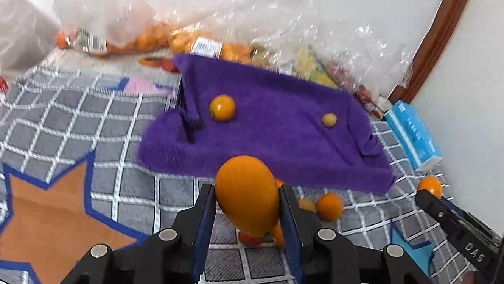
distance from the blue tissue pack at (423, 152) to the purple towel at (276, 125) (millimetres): 321
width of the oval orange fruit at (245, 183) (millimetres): 29
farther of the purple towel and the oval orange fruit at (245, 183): purple towel
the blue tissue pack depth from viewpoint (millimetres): 373
